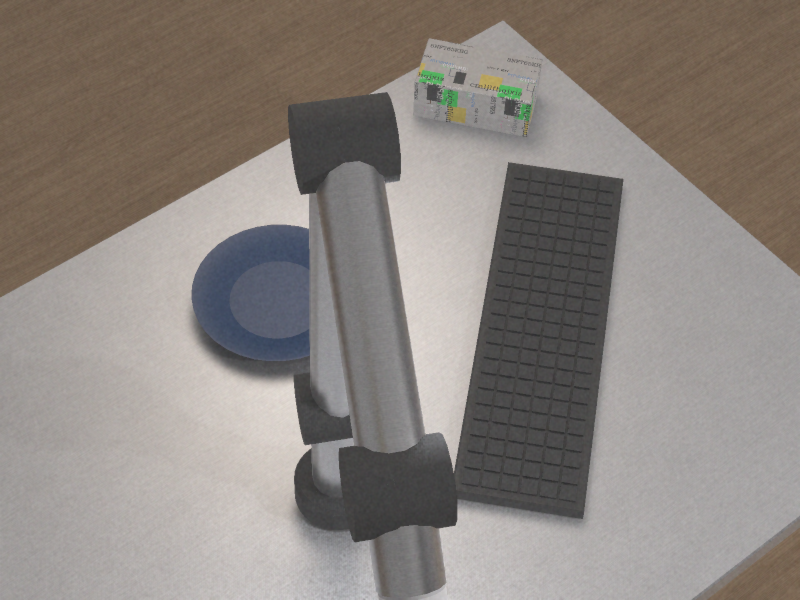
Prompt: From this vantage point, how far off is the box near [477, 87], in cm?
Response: 188

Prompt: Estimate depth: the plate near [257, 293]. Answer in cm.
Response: 177

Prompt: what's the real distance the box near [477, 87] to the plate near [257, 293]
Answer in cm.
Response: 35

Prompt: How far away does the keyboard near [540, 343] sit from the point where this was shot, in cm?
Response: 172

